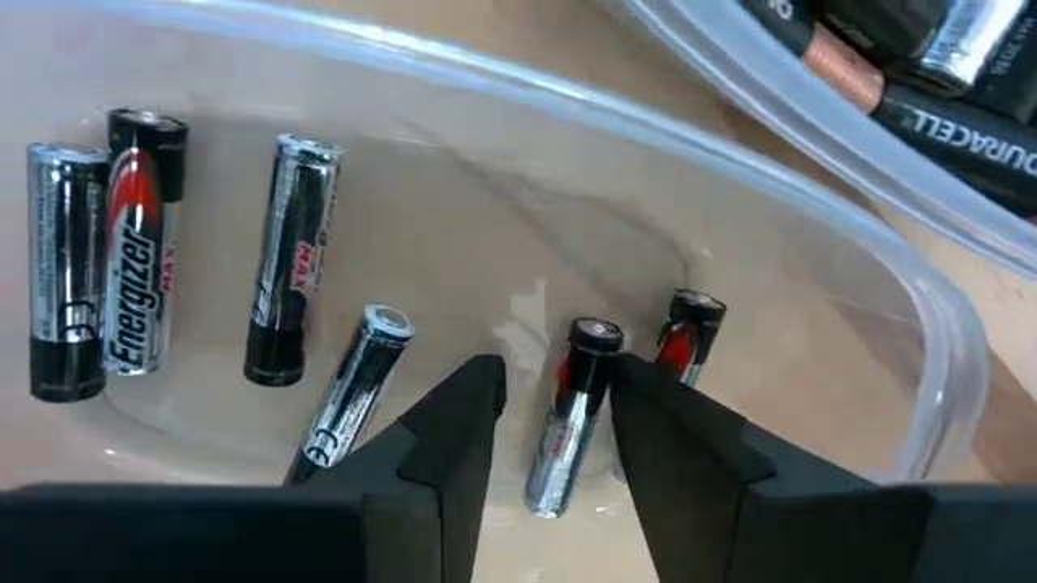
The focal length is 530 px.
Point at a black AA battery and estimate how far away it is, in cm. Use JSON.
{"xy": [67, 167], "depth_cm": 8.0}
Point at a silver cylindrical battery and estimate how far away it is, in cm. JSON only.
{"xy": [383, 332], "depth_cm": 9.4}
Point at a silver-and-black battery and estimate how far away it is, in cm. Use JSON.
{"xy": [595, 334], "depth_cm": 10.1}
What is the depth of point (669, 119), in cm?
9.2
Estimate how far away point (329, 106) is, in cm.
8.5
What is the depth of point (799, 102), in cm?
8.5
